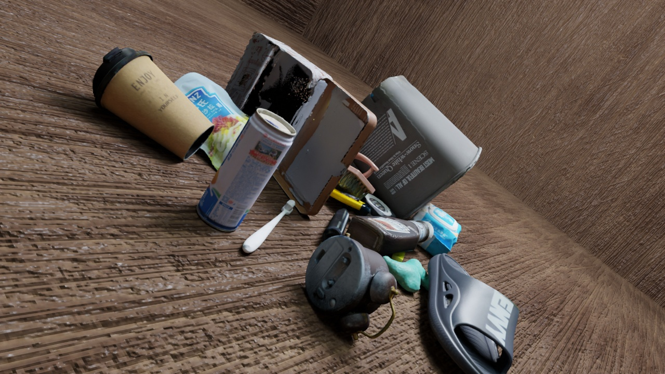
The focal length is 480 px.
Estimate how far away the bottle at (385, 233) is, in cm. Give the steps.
Opposite edges: (347, 230), (433, 236)
True size across the line of sight ≈ 13.8 cm
Size in the image = √((433 - 347)² + (236 - 230)²) = 86 px
Depth = focal length × true size / size in the image = 480 × 13.8 / 86 = 77.0 cm
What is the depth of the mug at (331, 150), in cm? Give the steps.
Opposite edges: (310, 140), (355, 140)
True size across the line of sight ≈ 9.3 cm
Size in the image = 355 - 310 = 45 px
Depth = focal length × true size / size in the image = 480 × 9.3 / 45 = 99.2 cm
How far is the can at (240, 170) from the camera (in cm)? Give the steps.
Opposite edges: (280, 116), (211, 226)
True size across the line of sight ≈ 14.3 cm
Size in the image = √((280 - 211)² + (226 - 116)²) = 130 px
Depth = focal length × true size / size in the image = 480 × 14.3 / 130 = 52.8 cm
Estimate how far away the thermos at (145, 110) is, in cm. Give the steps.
Opposite edges: (99, 65), (209, 135)
True size across the line of sight ≈ 16.6 cm
Size in the image = √((209 - 99)² + (135 - 65)²) = 130 px
Depth = focal length × true size / size in the image = 480 × 16.6 / 130 = 61.3 cm
